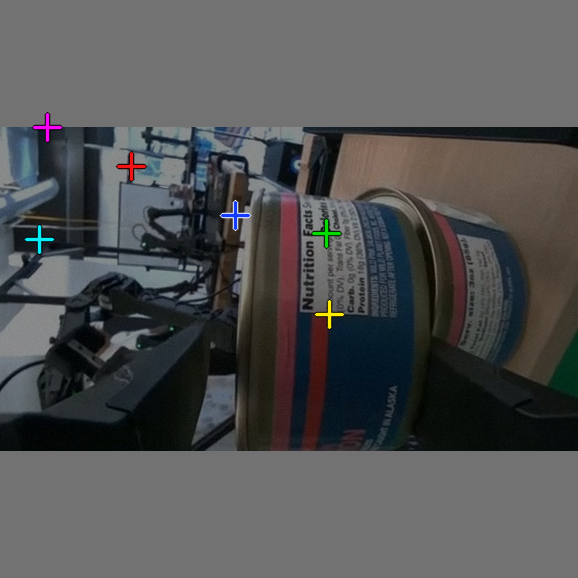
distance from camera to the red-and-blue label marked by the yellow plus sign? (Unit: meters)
0.086 m

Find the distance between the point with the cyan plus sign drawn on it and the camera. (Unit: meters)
3.569 m

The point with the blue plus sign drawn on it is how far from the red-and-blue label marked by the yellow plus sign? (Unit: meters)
1.574 m

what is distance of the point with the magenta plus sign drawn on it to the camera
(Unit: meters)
3.282 m

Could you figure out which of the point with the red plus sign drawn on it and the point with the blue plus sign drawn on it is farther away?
the point with the red plus sign drawn on it

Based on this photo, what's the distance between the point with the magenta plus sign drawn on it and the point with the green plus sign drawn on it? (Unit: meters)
4.261 m

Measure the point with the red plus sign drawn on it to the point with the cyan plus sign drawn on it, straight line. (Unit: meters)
1.245 m

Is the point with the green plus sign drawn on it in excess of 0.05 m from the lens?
yes

